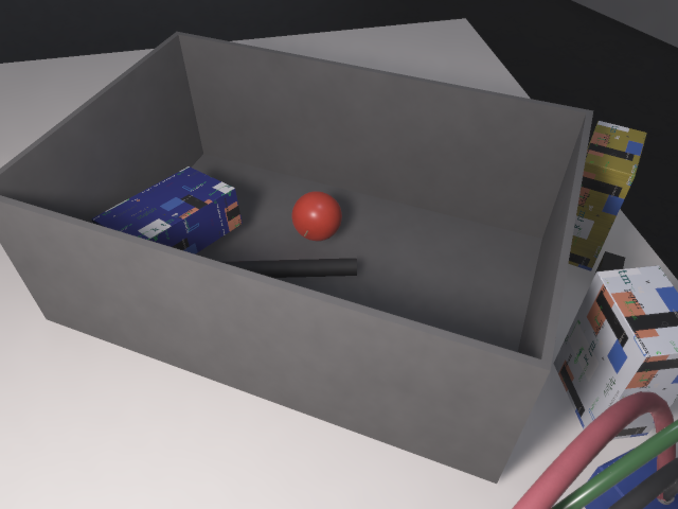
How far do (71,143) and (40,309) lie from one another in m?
0.22

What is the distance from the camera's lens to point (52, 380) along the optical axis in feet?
2.32

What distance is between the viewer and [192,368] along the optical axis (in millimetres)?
704

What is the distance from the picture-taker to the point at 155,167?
89.5 centimetres

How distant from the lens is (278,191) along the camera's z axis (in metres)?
0.95

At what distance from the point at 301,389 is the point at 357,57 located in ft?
2.81

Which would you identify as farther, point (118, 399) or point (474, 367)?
point (118, 399)

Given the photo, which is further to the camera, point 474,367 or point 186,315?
point 186,315

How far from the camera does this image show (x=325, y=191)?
37.24 inches

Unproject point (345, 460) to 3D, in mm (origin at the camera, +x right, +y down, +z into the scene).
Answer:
(8, 226, 634)

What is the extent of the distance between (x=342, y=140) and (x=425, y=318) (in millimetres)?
304

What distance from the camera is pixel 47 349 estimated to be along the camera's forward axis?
2.419 feet

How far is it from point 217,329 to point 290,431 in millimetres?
149

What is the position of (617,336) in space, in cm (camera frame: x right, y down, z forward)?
(27.4, 8.1, 57.0)

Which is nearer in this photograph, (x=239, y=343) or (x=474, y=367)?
(x=474, y=367)

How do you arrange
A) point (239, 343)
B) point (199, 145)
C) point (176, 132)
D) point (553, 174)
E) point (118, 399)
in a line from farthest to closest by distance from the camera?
point (199, 145)
point (176, 132)
point (553, 174)
point (118, 399)
point (239, 343)

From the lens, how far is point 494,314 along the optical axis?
2.524ft

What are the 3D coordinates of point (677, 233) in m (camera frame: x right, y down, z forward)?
(1.215, -0.074, 2.077)

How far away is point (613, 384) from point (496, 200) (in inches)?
13.52

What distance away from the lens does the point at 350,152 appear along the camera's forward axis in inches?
35.12

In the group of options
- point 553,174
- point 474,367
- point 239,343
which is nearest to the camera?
point 474,367

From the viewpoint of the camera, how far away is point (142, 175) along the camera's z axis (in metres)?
0.87

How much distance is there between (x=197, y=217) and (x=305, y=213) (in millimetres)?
149
